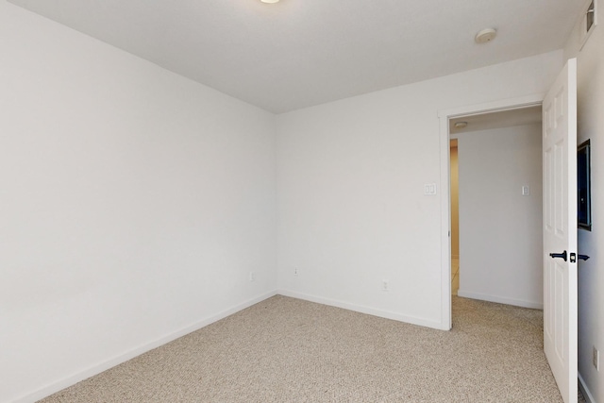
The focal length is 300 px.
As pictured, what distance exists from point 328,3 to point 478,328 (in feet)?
10.4

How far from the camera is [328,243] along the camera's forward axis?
12.3 ft

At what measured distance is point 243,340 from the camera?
2.76m

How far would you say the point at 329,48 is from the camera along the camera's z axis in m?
2.42

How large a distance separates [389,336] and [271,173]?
245cm

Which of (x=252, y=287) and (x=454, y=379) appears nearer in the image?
(x=454, y=379)

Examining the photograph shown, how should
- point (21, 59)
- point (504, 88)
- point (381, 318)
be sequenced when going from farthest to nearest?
point (381, 318) > point (504, 88) > point (21, 59)

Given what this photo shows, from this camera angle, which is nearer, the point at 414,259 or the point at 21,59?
the point at 21,59

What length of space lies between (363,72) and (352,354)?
2549 mm

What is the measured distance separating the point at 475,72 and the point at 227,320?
3531 millimetres

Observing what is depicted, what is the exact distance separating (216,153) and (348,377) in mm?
2496

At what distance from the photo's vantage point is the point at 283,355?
8.13 ft

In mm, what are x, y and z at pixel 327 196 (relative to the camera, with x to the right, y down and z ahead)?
(326, -59, 3732)

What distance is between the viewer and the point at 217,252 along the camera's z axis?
329cm

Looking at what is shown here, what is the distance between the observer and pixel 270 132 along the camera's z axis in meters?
4.10

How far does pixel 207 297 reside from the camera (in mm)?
3156

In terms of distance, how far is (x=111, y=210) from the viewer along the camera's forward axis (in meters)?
2.38

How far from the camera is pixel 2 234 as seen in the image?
1849 mm

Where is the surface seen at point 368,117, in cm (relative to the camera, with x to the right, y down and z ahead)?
(76, -97, 342)

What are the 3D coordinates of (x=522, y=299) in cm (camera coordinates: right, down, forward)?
(276, 123, 372)

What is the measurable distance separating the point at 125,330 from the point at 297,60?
271cm

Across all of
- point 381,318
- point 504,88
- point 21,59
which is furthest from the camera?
point 381,318

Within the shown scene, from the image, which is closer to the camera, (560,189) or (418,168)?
(560,189)
